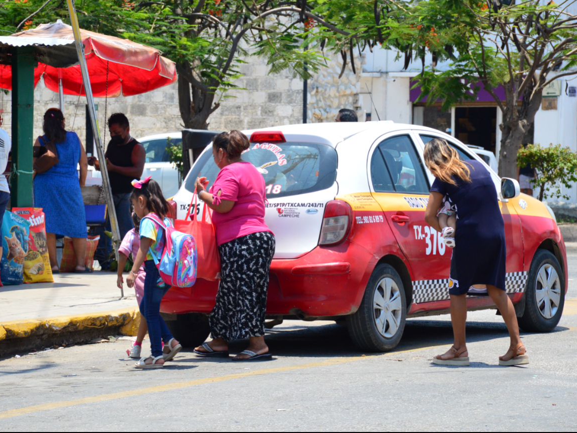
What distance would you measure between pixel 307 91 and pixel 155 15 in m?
17.2

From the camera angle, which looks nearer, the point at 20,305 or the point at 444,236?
the point at 444,236

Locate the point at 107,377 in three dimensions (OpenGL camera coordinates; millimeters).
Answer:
(-1198, -1066, -10755)

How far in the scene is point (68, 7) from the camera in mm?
16168

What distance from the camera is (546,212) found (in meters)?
15.0

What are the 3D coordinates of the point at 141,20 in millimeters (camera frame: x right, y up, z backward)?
(-2342, 3125, -25902)

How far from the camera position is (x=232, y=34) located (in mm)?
28195

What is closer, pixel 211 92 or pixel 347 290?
pixel 347 290

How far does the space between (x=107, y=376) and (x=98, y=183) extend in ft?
44.7

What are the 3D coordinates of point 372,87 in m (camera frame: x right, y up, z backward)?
(2.75, 4.19, -53.12)

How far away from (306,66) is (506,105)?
686cm

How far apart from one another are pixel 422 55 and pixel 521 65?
7.72 metres

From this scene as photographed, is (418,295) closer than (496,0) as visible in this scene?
Yes

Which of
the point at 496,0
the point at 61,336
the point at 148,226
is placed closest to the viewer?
the point at 148,226

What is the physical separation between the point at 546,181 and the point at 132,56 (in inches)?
770

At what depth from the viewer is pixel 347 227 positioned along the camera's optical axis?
1148 cm

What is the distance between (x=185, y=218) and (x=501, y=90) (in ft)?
122

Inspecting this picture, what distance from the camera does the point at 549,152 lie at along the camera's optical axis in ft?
120

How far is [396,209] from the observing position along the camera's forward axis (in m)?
12.3

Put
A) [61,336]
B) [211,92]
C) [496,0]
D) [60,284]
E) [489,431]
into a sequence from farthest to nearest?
[496,0] > [211,92] > [60,284] > [61,336] > [489,431]

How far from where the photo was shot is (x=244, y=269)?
11.4m

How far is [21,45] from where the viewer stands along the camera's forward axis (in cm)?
1623

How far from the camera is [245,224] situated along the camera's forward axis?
37.6 ft
